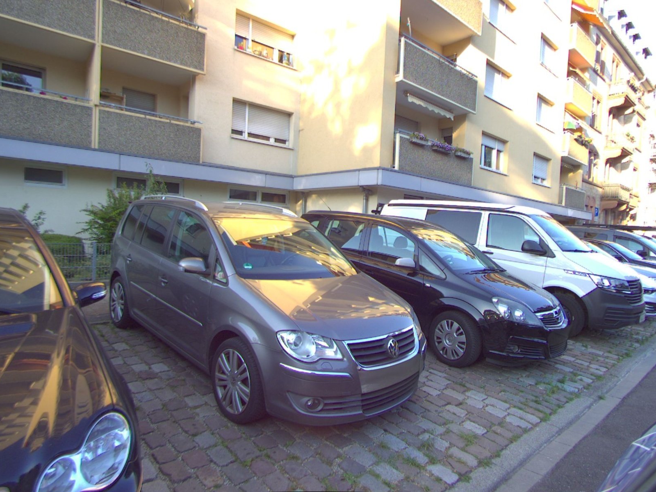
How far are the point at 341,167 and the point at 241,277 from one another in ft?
34.3

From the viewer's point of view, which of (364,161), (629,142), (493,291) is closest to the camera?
(493,291)

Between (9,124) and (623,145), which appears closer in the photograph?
(9,124)

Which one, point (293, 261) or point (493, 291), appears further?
point (493, 291)

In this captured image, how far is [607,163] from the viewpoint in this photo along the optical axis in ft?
91.7

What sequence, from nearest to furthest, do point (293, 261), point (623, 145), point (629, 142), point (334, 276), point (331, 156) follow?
point (334, 276), point (293, 261), point (331, 156), point (623, 145), point (629, 142)

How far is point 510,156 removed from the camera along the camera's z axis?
1781 cm

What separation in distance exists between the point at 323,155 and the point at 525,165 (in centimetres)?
1045

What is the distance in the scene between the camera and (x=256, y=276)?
3248mm

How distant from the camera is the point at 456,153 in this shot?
14.2 metres

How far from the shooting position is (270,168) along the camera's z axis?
14198mm

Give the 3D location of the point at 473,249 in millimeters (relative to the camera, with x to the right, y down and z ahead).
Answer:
(2144, 58, 6064)

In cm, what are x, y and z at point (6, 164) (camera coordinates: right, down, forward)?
(-784, -192, 972)

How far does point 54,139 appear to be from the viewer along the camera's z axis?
389 inches

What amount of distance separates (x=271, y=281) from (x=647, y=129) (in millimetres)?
39604

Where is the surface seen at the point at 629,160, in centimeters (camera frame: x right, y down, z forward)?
(2242, -611, 3082)

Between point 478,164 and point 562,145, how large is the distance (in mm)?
9130

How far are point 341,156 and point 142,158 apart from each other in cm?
600

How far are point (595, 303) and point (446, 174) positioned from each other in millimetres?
8455

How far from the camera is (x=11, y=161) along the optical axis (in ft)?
32.0

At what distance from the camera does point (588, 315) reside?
6118 mm

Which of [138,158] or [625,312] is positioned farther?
[138,158]

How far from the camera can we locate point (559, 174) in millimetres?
21823
